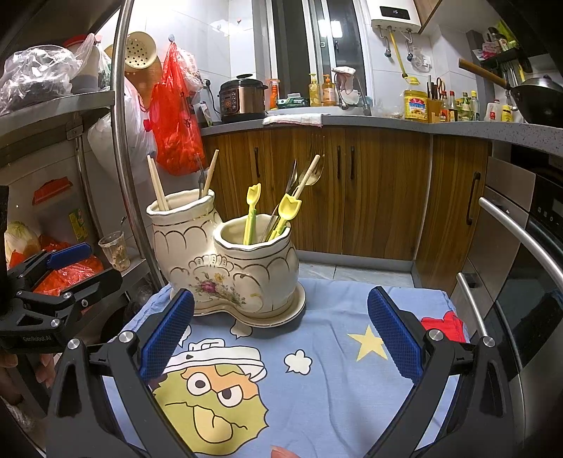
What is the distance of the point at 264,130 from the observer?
0.959 m

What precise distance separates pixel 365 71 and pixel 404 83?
0.345m

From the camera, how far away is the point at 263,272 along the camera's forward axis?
20.1 centimetres

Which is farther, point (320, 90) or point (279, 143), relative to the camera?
point (320, 90)

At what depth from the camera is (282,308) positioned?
234 millimetres

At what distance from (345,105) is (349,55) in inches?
26.56

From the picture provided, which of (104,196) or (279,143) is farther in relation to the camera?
(279,143)

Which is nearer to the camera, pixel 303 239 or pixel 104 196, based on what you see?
pixel 104 196

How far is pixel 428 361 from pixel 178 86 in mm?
1054

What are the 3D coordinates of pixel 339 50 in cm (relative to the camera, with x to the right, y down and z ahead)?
(46.4, -137.3, 117.2)

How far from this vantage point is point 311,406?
0.149 metres

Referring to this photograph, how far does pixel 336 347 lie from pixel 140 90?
3.525 ft

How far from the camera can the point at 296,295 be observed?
0.263 meters

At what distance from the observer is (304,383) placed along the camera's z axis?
0.572 feet

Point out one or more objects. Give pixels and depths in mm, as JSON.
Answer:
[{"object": "cartoon-print blue table cloth", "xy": [316, 372], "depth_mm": 184}]

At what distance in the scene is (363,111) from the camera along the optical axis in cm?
111.3

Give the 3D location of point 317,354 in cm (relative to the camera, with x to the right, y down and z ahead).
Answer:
(4.2, 13.3, 20.5)

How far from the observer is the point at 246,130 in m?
0.986
